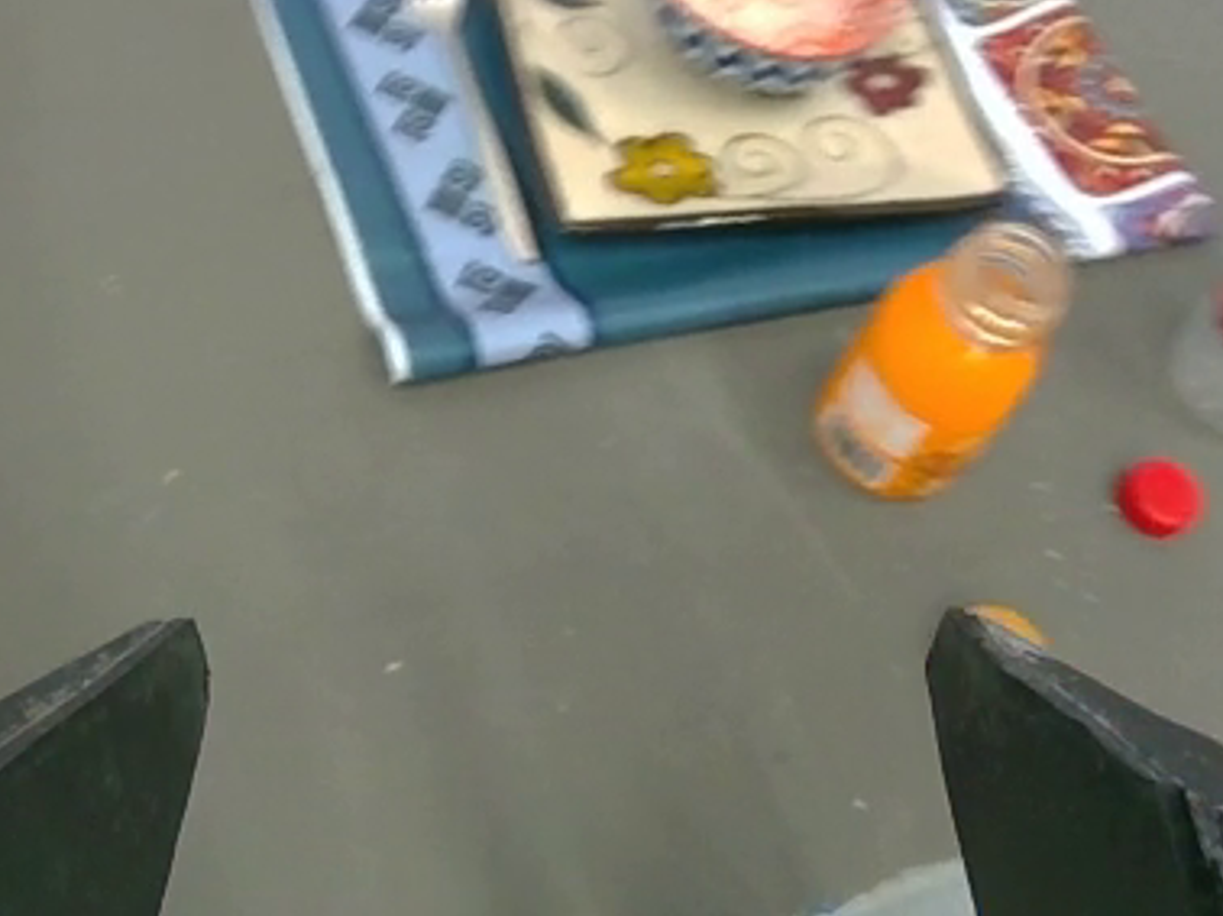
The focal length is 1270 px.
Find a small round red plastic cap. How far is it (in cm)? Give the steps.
Location: (1159, 496)
Endpoints: (1130, 467), (1190, 527)
Size in pixels = sqrt((1190 - 1130)^2 + (527 - 467)^2) = 85 px
Physical size: about 3.3 cm
Distance from the camera = focal length * physical size / size in pixels = 1270 * 3.3 / 85 = 49.3 cm
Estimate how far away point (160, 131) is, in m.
0.52
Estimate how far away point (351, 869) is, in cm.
40.4
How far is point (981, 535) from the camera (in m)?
0.50
